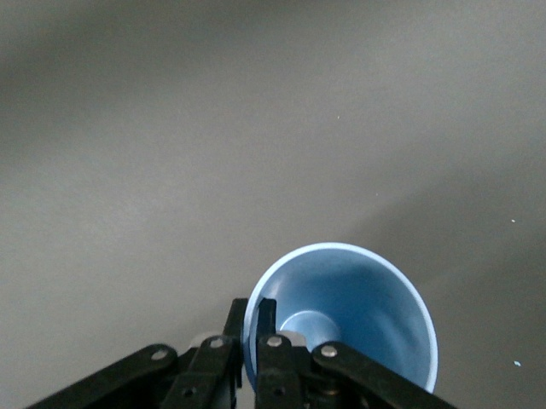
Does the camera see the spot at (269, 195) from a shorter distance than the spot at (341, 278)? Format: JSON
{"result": false}
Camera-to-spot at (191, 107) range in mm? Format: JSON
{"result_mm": 336}
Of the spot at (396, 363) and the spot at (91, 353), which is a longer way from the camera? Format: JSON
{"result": "spot at (91, 353)"}
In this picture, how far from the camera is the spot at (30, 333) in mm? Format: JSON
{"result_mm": 367}
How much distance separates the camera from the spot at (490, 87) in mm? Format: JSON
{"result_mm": 325}
